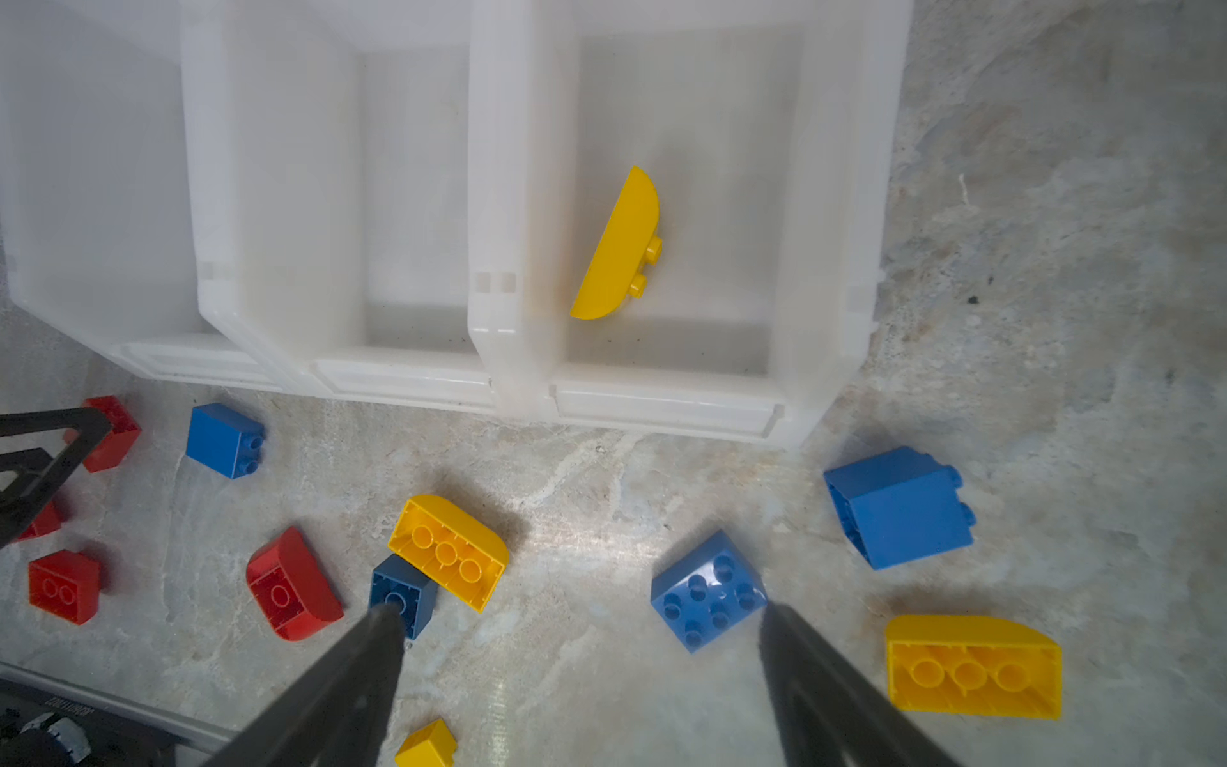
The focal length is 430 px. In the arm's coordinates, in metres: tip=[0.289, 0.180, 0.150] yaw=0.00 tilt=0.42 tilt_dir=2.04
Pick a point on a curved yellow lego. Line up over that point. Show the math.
Curved yellow lego: at (628, 248)
Spot straight below the gripper: (645, 462)
Gap right in the image ≈ -0.005 m
Gap up in the image ≈ 0.096 m
Image right, in the arm's axes = (cos(yaw), sin(yaw)) = (cos(0.00), sin(0.00)) = (1.000, 0.000)
Image up, in the arm's axes = (-sin(yaw), cos(yaw)) = (0.000, 1.000)
Move = gap right · image right + gap up · image up = -0.005 · (1.000, 0.000) + 0.096 · (0.000, 1.000) = (-0.005, 0.096) m
New position = tip + move = (0.289, 0.180) + (-0.005, 0.096) = (0.284, 0.276) m
Distance to move = √((-0.005)² + 0.096²) = 0.096 m
Already lined up (within 0.02 m)? 0.096 ≥ 0.02, so no
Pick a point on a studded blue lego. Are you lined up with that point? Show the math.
Studded blue lego: at (905, 520)
Spot straight below the gripper: (645, 462)
Gap right in the image ≈ 0.111 m
Gap up in the image ≈ -0.008 m
Image right, in the arm's axes = (cos(yaw), sin(yaw)) = (cos(0.00), sin(0.00)) = (1.000, 0.000)
Image up, in the arm's axes = (-sin(yaw), cos(yaw)) = (0.000, 1.000)
Move = gap right · image right + gap up · image up = 0.111 · (1.000, 0.000) + (-0.008) · (0.000, 1.000) = (0.111, -0.008) m
New position = tip + move = (0.289, 0.180) + (0.111, -0.008) = (0.400, 0.172) m
Distance to move = √(0.111² + (-0.008)²) = 0.111 m
Lined up (within 0.02 m)? 0.111 ≥ 0.02, so no
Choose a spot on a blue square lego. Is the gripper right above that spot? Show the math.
Blue square lego: at (709, 589)
Spot straight below the gripper: (645, 462)
Gap right in the image ≈ 0.035 m
Gap up in the image ≈ -0.054 m
Image right, in the arm's axes = (cos(yaw), sin(yaw)) = (cos(0.00), sin(0.00)) = (1.000, 0.000)
Image up, in the arm's axes = (-sin(yaw), cos(yaw)) = (0.000, 1.000)
Move = gap right · image right + gap up · image up = 0.035 · (1.000, 0.000) + (-0.054) · (0.000, 1.000) = (0.035, -0.054) m
New position = tip + move = (0.289, 0.180) + (0.035, -0.054) = (0.324, 0.126) m
Distance to move = √(0.035² + (-0.054)²) = 0.064 m
Lined up (within 0.02 m)? 0.064 ≥ 0.02, so no
